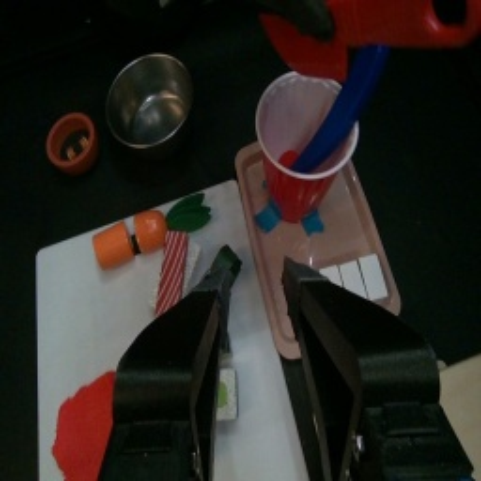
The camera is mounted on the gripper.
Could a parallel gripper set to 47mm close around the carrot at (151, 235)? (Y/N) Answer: Y
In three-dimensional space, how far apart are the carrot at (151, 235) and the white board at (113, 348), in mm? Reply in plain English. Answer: The straight-line distance between the carrot at (151, 235) and the white board at (113, 348) is 102mm.
